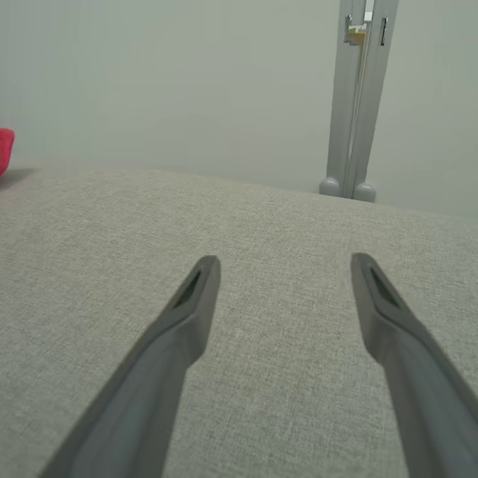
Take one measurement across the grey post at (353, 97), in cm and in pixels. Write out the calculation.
Real size ≈ 7.7 cm
Endpoints: (333, 95), (380, 100)
Apparent size = √((380 − 333)² + (100 − 95)²) = 47 px
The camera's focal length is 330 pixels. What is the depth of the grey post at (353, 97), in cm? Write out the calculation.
Distance from the camera = focal length × real size / apparent size = 330 × 7.7 / 47 = 54.1 cm
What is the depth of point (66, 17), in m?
0.624
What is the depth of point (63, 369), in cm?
17.9
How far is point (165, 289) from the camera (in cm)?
22.4
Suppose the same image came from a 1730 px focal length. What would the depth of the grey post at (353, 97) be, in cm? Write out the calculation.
Distance from the camera = focal length × real size / apparent size = 1730 × 7.7 / 47 = 283.4 cm
